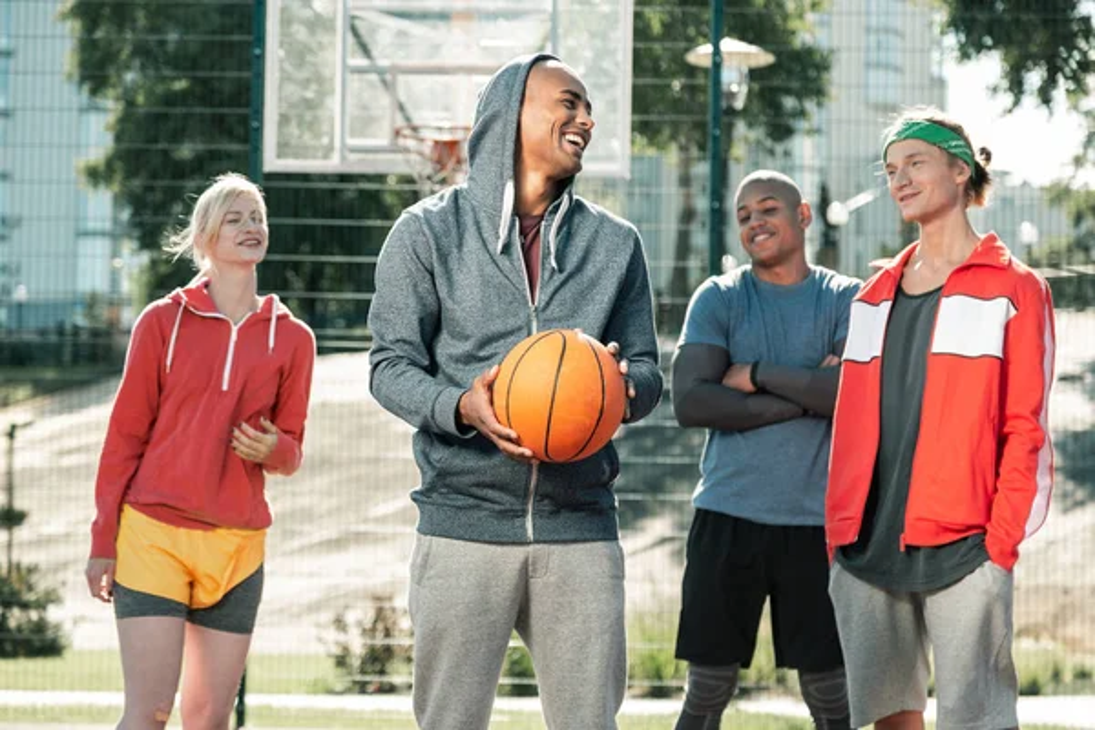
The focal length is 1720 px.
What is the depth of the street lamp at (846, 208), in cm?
904.7
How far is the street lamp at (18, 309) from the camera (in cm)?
1145.3
